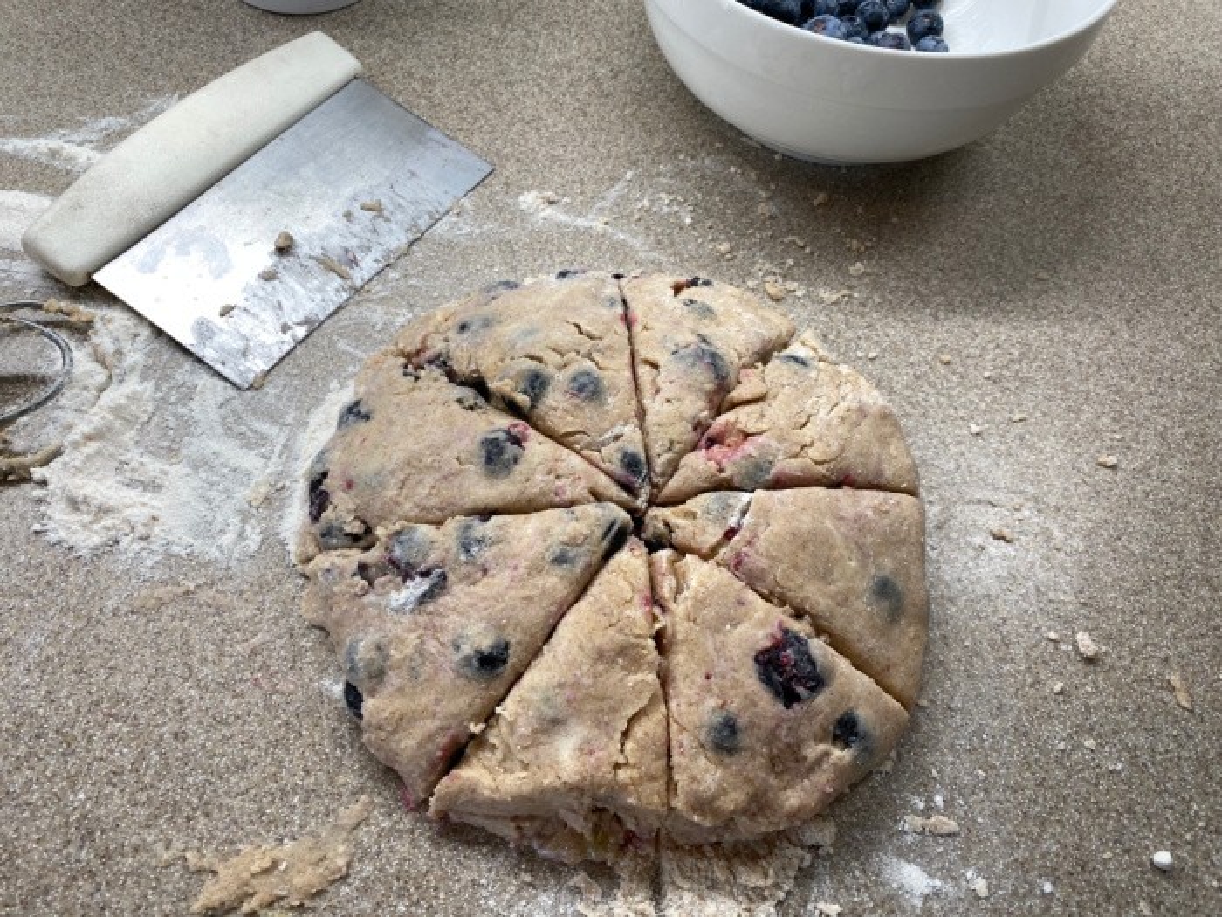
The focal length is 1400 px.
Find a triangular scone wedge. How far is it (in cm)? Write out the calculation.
Pixel: (435, 460)
Endpoints: (316, 460), (613, 481)
Apparent span = sqrt((613 - 316)^2 + (481 - 460)^2) = 298 px
Real span ≈ 9.0 cm
Distance from the camera = focal length * real span / apparent span = 1400 * 9.0 / 298 = 42.3 cm
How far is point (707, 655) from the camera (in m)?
0.395
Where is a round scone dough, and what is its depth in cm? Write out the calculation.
Pixel: (617, 565)
Endpoints: (313, 465), (920, 664)
Apparent span = sqrt((920 - 313)^2 + (664 - 465)^2) = 639 px
Real span ≈ 18.7 cm
Distance from the camera = focal length * real span / apparent span = 1400 * 18.7 / 639 = 41.0 cm
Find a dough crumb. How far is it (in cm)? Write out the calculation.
Pixel: (280, 868)
Endpoints: (191, 907), (372, 809)
Apparent span = sqrt((372 - 191)^2 + (907 - 809)^2) = 206 px
Real span ≈ 5.9 cm
Distance from the camera = focal length * real span / apparent span = 1400 * 5.9 / 206 = 40.1 cm
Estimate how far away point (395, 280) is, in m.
0.522
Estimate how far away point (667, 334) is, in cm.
44.3
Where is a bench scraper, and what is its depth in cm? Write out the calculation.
Pixel: (255, 196)
Endpoints: (56, 276), (444, 137)
Apparent span = sqrt((444 - 56)^2 + (276 - 137)^2) = 412 px
Real span ≈ 15.5 cm
Distance from the camera = focal length * real span / apparent span = 1400 * 15.5 / 412 = 52.7 cm
